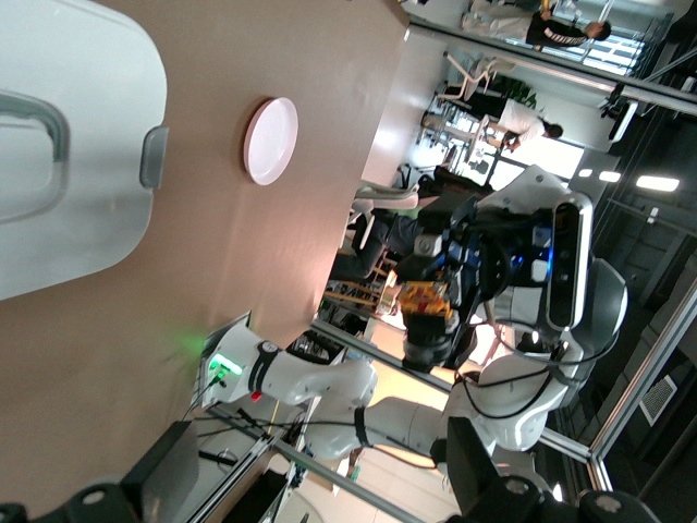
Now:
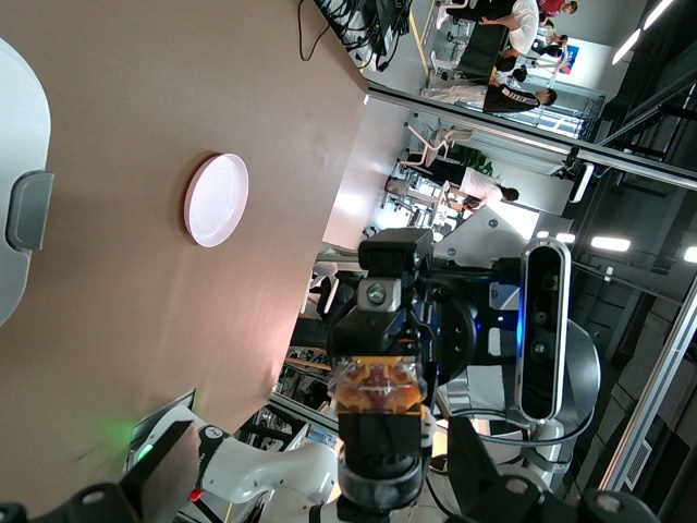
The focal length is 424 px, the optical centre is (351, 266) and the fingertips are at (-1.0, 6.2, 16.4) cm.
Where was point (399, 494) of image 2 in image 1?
[435, 356]
